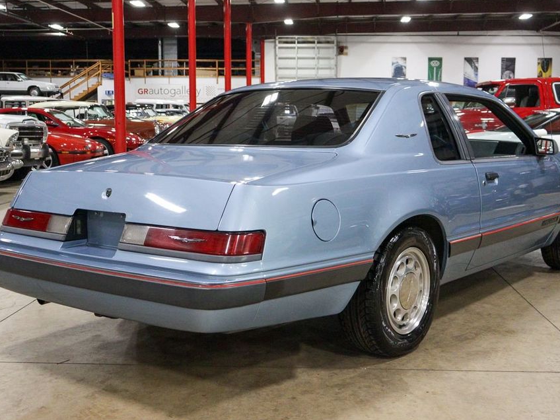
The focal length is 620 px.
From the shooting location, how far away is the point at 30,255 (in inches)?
107

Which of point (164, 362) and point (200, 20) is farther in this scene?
point (200, 20)

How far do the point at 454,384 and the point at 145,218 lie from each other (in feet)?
5.02

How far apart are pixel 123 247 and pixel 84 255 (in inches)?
8.3

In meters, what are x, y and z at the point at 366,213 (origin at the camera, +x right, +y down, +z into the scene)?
(0.37, 0.02, 2.66)

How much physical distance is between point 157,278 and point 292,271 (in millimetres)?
511

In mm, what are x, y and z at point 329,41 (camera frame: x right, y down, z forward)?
(2216, -7592, 28068)

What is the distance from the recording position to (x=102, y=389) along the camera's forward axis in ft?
8.95

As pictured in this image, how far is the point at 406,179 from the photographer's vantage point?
292 cm

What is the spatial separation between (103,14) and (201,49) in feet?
32.8

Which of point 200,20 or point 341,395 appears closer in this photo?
point 341,395

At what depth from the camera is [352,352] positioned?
315 cm

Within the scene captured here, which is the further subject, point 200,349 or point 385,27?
point 385,27

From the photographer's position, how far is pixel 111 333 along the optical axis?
3496 millimetres

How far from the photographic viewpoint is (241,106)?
352 centimetres

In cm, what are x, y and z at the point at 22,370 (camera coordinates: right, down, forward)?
(-122, 76, 299)

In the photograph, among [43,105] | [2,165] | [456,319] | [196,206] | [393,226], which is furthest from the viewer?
[43,105]

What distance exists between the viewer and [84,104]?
52.5ft

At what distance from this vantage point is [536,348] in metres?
3.21

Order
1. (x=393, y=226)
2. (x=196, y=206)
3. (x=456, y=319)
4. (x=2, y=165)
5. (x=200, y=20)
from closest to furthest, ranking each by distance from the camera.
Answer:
(x=196, y=206) < (x=393, y=226) < (x=456, y=319) < (x=2, y=165) < (x=200, y=20)

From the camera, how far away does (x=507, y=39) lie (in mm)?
27657

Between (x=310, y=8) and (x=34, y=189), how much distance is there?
74.4 feet

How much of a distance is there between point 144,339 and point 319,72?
25720 mm
